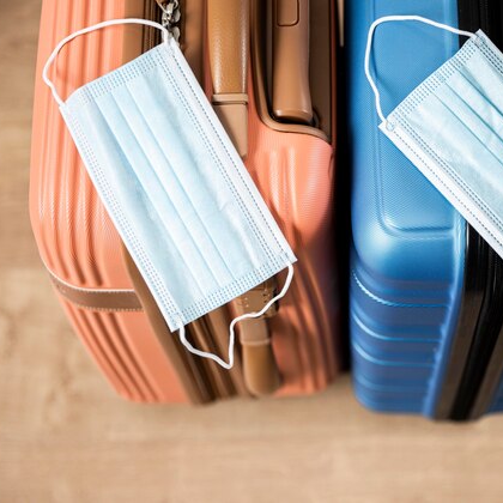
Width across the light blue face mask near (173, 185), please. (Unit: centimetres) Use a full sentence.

The width across the light blue face mask near (173, 185) works out to 9.7 centimetres.

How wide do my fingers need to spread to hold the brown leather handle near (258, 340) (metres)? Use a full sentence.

The width of the brown leather handle near (258, 340) is 0.024 metres.

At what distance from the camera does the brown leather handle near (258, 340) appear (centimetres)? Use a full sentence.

The camera sees the brown leather handle near (258, 340) at a depth of 89.3 centimetres.

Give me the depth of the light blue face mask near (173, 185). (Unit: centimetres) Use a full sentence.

The distance between the lens and the light blue face mask near (173, 185) is 81.3 centimetres.

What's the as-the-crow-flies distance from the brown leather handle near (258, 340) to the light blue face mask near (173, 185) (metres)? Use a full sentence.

The distance from the brown leather handle near (258, 340) to the light blue face mask near (173, 185) is 0.150 metres.

